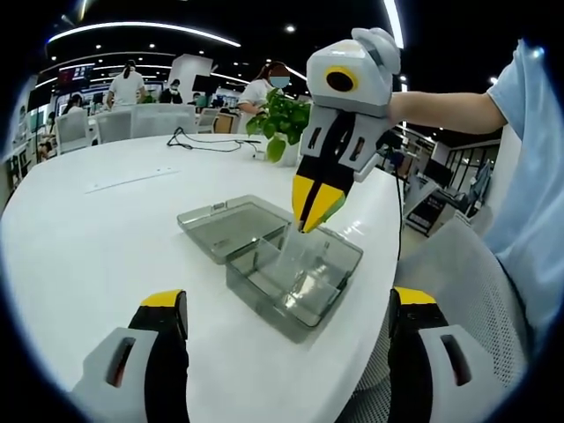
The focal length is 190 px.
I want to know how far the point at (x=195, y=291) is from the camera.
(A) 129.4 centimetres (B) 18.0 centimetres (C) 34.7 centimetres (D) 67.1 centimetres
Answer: B
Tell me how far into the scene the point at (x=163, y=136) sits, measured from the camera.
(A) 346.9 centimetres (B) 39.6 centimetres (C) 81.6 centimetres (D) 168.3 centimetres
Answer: C
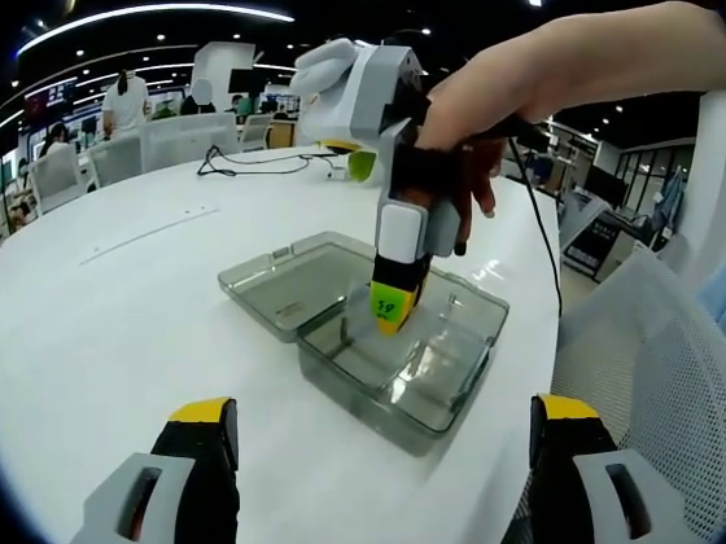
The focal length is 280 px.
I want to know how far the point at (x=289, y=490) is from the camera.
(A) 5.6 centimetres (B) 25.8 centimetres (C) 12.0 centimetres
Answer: C
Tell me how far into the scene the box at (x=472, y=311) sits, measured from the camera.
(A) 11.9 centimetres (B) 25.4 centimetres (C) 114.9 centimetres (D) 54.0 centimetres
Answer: B
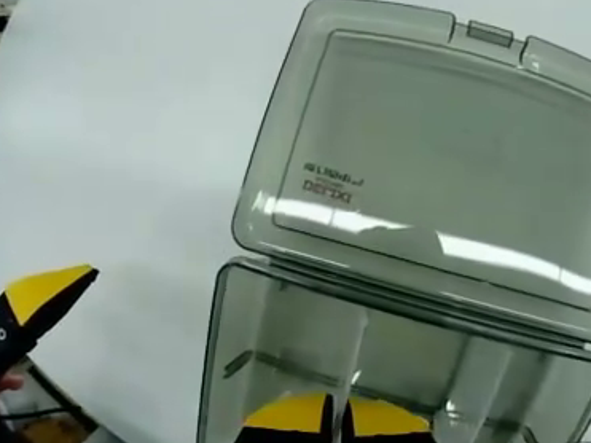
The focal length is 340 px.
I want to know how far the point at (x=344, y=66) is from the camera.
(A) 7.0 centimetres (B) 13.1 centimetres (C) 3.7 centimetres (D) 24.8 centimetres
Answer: B
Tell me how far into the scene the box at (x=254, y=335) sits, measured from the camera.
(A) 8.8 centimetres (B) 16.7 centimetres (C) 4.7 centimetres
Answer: B
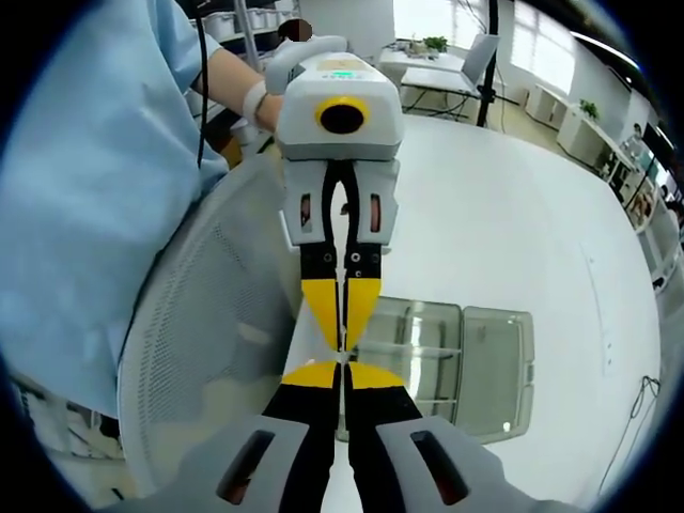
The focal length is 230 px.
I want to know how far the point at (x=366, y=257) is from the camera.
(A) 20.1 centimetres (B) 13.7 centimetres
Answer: B
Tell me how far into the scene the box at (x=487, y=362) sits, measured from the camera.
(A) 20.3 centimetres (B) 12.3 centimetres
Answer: A
